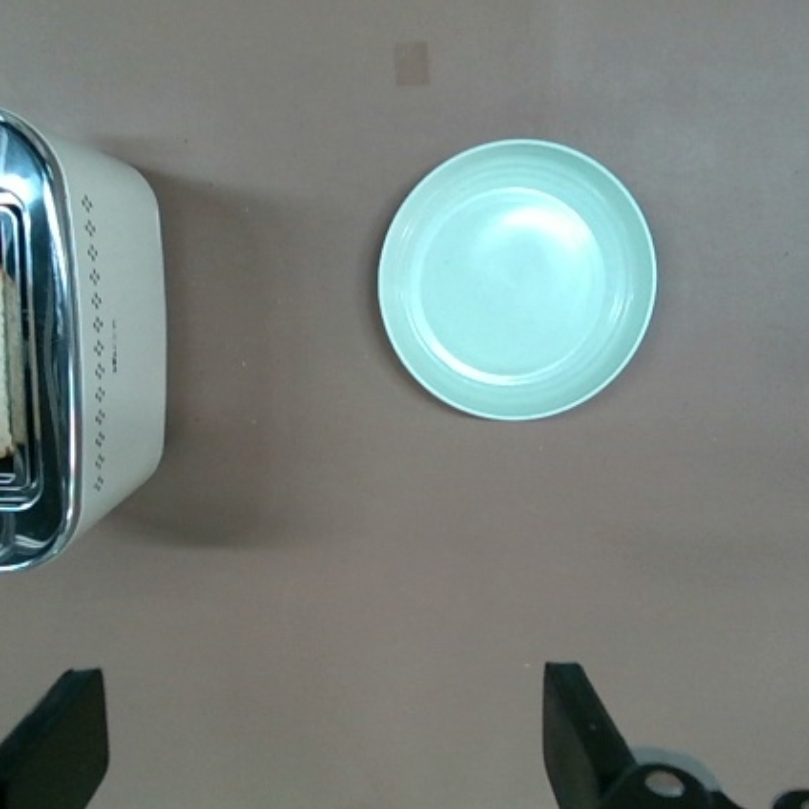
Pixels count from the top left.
In this image, which is closer: the beige toaster at pixel (103, 348) or the mint plate at pixel (518, 279)?
The beige toaster is the nearer one.
Estimate how far the mint plate at pixel (518, 279) lies from the beige toaster at pixel (103, 348) in the physical scene.
They're about 29.4 centimeters apart.
The mint plate at pixel (518, 279) width?
I'd estimate 20.1 centimeters.
